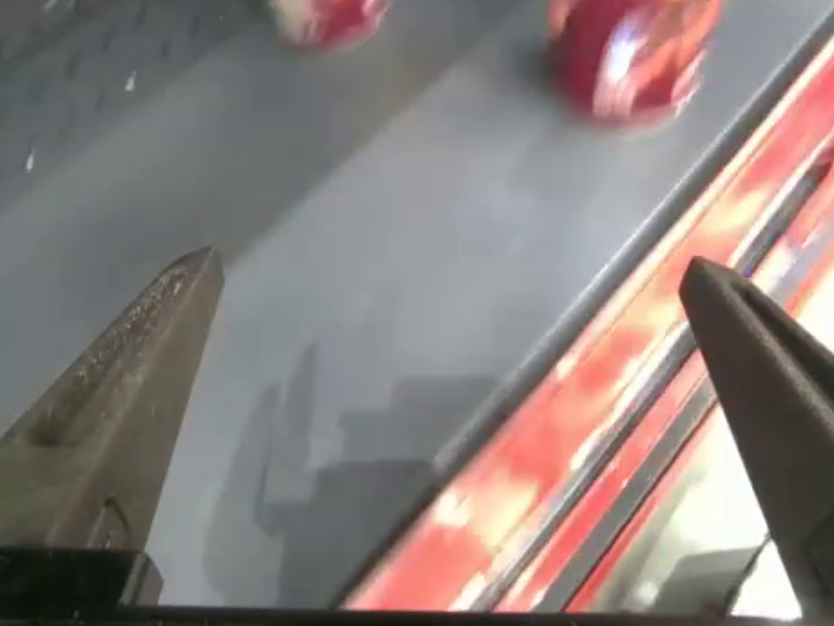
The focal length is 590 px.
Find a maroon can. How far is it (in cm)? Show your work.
Location: (329, 6)
Edges: (272, 10), (385, 10)
Apparent size = 385 - 272 = 113 px
Physical size ≈ 6.5 cm
Depth = focal length * physical size / apparent size = 590 * 6.5 / 113 = 33.9 cm
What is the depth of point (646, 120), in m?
0.275
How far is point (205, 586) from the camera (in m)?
0.200
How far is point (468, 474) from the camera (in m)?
0.207
